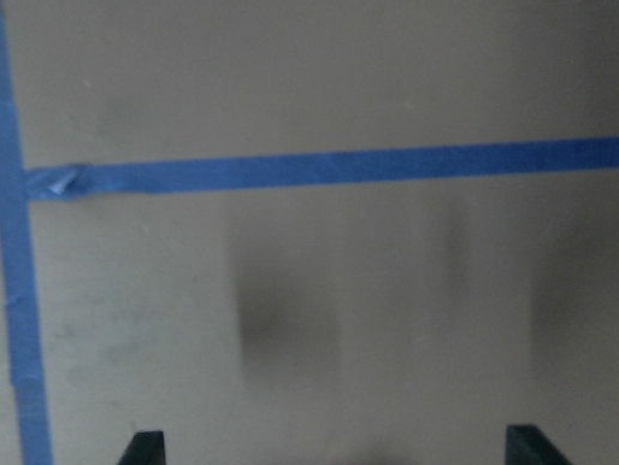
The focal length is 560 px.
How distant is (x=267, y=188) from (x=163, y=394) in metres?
0.08

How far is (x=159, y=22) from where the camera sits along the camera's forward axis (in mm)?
166

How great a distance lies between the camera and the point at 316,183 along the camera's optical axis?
176 millimetres

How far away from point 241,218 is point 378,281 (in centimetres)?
4.9

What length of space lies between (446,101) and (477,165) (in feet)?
0.07

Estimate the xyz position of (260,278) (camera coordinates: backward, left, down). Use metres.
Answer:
(-0.179, 0.016, 0.015)

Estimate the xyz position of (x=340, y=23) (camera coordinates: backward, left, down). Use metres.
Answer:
(-0.170, -0.009, -0.063)

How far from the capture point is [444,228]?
181 millimetres

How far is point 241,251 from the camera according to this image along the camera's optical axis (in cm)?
17.7

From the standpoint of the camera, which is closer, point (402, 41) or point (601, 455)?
point (402, 41)

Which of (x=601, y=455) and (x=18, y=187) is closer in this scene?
(x=18, y=187)

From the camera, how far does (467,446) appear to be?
19.3 centimetres

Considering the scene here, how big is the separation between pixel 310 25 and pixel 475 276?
9.5 cm

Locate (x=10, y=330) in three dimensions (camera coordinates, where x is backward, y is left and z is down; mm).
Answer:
(-175, 96, 31)

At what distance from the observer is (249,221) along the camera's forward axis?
176 millimetres

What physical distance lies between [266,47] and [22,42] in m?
0.07

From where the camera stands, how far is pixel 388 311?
0.18 metres

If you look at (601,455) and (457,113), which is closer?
(457,113)

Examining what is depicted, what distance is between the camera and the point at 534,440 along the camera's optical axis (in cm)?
13.6

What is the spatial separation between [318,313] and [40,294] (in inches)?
3.50

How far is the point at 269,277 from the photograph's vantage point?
17.9 centimetres
